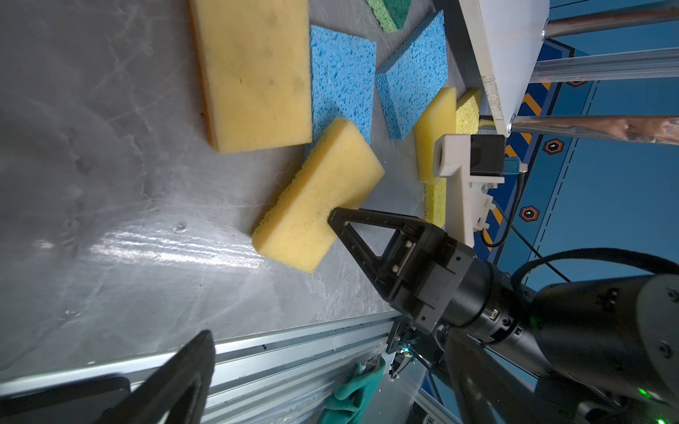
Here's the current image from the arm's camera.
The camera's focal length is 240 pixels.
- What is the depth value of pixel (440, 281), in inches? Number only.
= 6.4
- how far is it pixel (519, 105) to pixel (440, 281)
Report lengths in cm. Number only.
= 43.3
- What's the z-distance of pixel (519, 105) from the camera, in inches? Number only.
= 16.8
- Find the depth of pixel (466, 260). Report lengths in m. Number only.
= 0.159
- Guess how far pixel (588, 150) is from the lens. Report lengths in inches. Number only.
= 25.4
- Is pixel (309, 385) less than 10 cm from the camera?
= No
